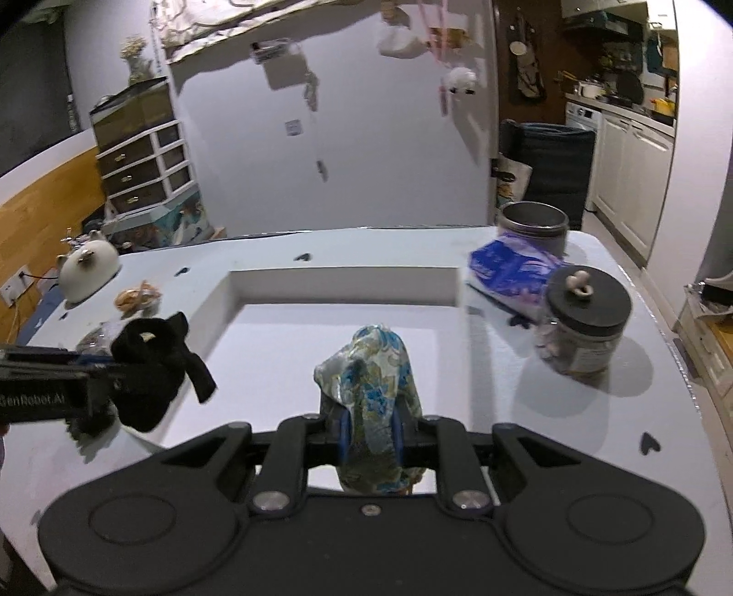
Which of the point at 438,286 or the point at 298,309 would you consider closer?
the point at 438,286

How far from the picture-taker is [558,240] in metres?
0.431

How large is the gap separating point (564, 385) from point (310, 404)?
258 millimetres

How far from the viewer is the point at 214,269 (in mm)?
570

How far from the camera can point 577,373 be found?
0.302 m

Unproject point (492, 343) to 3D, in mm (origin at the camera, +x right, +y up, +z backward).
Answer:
(133, -27, -362)

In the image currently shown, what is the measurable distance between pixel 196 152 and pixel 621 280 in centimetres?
142.3

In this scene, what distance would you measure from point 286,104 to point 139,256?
0.707m

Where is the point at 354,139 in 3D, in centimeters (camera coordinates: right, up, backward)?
(-6.2, 60.4, -104.1)

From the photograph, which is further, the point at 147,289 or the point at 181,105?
the point at 181,105

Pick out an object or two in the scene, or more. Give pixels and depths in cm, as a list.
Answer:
- white teapot (87, 271): 56.1 cm
- tray (344, 284): 43.3 cm
- metal tin (533, 225): 46.0 cm
- blue packet (509, 271): 38.9 cm
- blue-and-green floral scrunchie (371, 366): 12.6 cm
- dark-lidded jar (582, 330): 27.1 cm

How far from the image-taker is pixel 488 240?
53.2cm

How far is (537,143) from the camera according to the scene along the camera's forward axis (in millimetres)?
973

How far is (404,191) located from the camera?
1138 mm

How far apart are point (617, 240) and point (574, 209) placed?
3.701 feet

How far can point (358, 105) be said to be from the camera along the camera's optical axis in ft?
3.148

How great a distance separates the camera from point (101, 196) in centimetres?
116.3
